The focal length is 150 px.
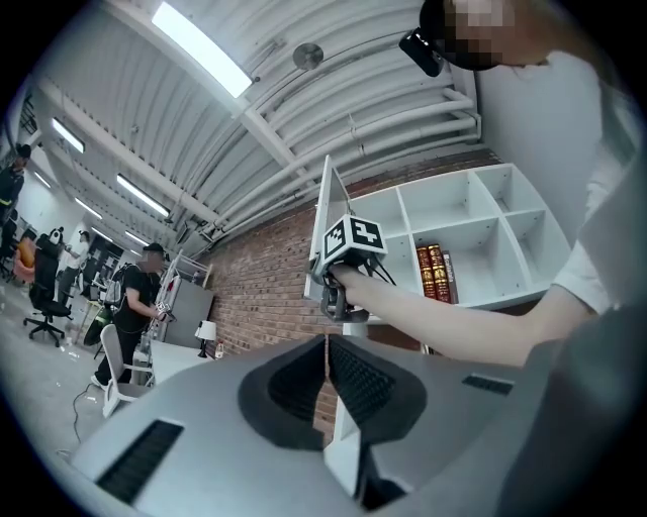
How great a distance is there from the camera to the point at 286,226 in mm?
1714

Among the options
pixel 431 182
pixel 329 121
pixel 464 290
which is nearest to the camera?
pixel 464 290

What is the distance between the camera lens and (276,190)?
166.3cm

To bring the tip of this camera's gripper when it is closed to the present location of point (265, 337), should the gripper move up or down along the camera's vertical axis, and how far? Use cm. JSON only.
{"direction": "down", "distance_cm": 59.5}

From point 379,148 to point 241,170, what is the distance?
5.810 feet

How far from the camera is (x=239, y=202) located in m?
1.77

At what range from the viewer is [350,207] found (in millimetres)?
832

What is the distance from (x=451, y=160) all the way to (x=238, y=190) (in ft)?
8.85

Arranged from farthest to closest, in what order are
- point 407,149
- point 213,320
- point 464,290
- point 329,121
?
point 213,320 → point 329,121 → point 407,149 → point 464,290

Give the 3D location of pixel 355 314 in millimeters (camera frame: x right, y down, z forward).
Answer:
(55, 99, 261)

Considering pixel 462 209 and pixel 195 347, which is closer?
pixel 462 209

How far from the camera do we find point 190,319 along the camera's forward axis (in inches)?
59.96

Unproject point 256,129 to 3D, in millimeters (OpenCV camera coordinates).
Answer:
(-645, -1236, 1122)

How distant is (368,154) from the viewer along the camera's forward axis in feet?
3.67

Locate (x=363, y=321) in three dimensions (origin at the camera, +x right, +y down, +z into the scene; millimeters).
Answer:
(69, 110, 253)

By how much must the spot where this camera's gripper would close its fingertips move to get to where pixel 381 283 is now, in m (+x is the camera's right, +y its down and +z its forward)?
(0.081, -0.016, 0.117)

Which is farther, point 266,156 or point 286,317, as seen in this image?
point 266,156

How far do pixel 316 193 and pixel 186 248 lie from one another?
13.137 feet

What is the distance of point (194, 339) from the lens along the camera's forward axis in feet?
4.90

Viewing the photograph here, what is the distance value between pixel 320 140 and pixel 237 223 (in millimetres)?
1671

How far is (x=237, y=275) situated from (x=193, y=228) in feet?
6.66

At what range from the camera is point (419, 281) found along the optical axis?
0.49m

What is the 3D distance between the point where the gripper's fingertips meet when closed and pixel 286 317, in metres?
1.12

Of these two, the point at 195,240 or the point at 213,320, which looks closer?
the point at 213,320

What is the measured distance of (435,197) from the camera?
2.357 feet

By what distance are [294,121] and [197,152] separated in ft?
4.70

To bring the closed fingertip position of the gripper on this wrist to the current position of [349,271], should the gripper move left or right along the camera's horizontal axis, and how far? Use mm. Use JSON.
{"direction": "right", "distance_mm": 34}
